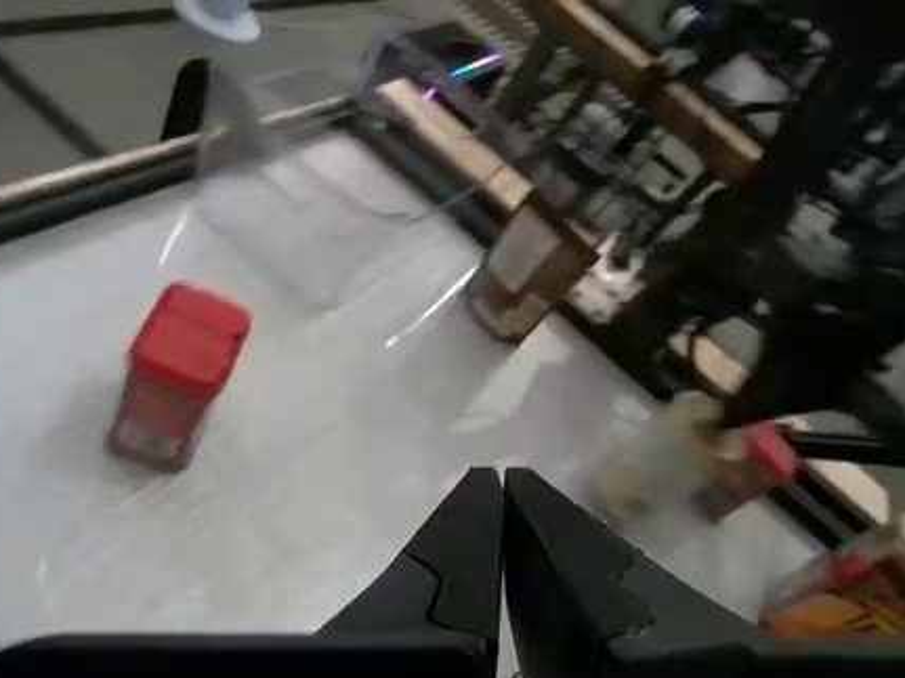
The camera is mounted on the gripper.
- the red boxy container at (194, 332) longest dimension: 101 mm
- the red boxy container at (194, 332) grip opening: 43 mm
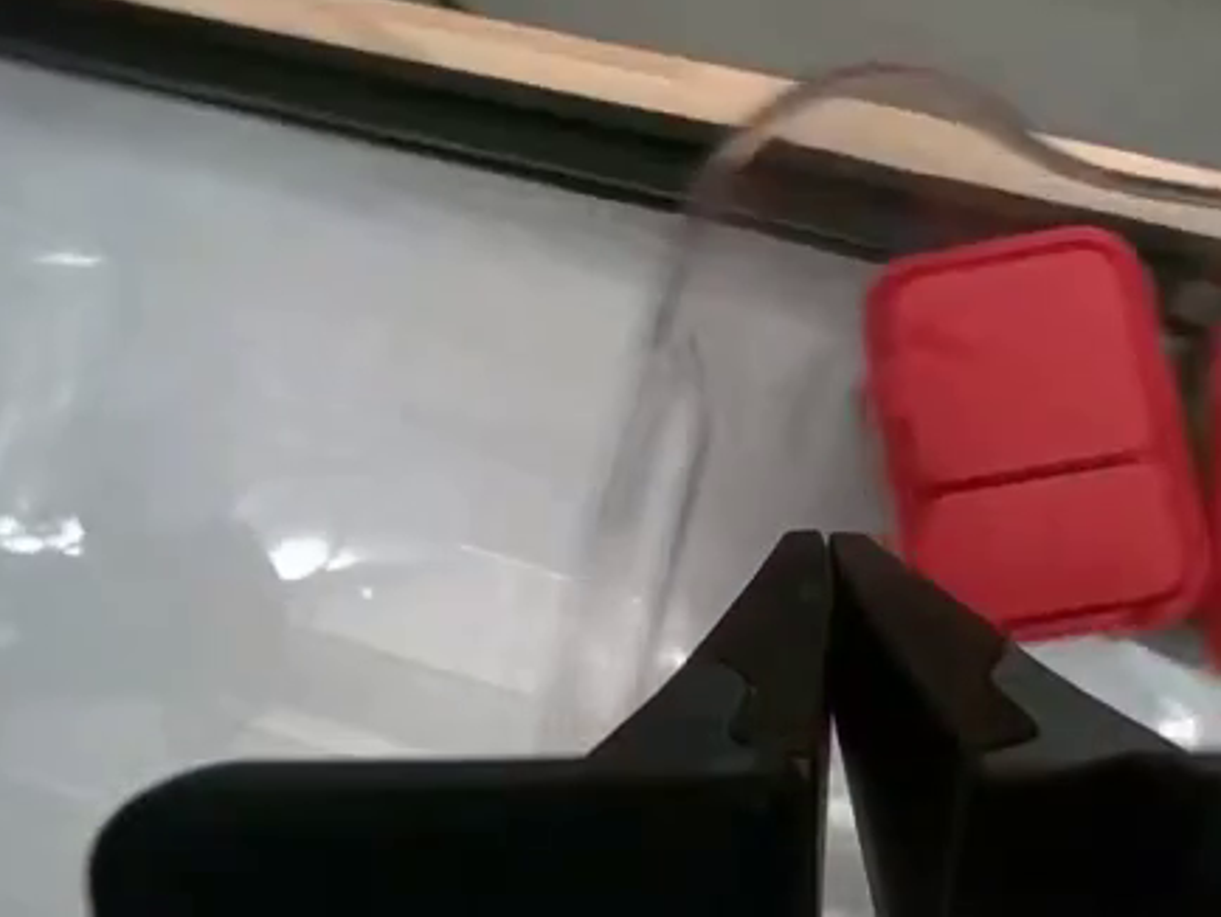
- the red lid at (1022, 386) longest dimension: 65 mm
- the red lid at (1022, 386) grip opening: 46 mm
